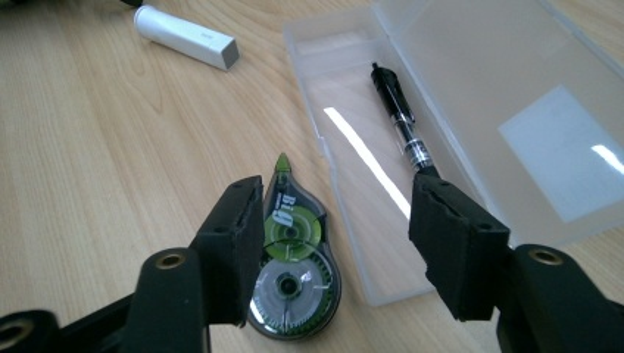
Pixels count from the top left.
more remote of the spot at (112, 290) and the small white stick-shaped eraser at (184, 37): small white stick-shaped eraser at (184, 37)
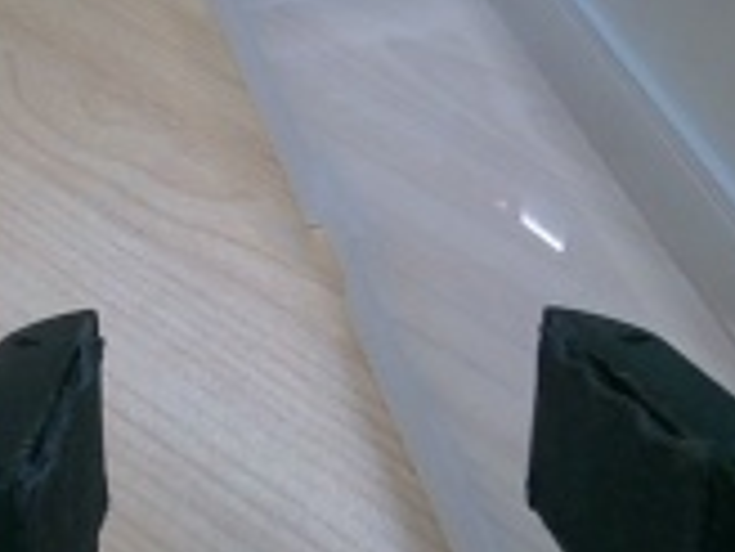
more remote of the spot at (365, 56) and the spot at (432, 374): spot at (365, 56)
